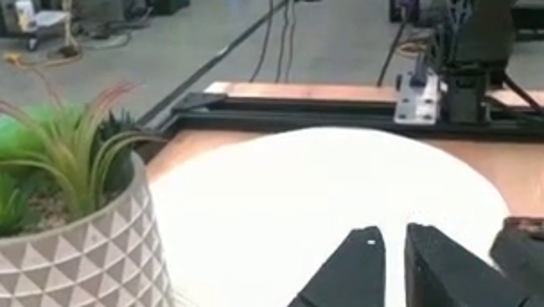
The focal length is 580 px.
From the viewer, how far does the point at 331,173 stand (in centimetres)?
64.1

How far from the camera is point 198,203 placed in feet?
1.986

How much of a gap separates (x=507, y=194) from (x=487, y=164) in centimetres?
6.6

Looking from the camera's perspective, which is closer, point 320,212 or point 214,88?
point 320,212

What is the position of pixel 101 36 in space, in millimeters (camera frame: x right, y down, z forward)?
(-1377, -958, 4897)

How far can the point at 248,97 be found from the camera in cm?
84.8

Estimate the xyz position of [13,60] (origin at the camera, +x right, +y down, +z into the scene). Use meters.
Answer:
(-1.798, -0.659, 4.263)

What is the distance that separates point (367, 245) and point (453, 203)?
0.495 meters

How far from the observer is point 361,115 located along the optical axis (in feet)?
2.545

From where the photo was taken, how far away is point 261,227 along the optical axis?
0.556m

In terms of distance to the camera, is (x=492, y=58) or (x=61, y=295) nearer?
(x=61, y=295)

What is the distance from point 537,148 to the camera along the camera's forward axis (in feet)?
2.145

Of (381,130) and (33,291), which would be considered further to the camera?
(381,130)

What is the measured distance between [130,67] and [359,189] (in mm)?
3716

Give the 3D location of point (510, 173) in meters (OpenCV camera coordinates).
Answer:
(0.259, 0.021, 0.607)

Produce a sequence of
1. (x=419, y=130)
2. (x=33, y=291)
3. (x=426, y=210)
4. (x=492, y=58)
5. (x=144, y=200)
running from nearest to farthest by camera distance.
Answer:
(x=33, y=291) < (x=144, y=200) < (x=426, y=210) < (x=492, y=58) < (x=419, y=130)

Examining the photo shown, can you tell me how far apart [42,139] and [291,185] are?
0.307 m

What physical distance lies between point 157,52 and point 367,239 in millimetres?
4424

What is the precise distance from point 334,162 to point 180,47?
3911 mm

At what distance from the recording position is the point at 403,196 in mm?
583

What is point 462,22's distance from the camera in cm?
61.0

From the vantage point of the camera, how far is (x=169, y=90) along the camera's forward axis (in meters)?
3.622

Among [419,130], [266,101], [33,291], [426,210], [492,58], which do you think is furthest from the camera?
[266,101]
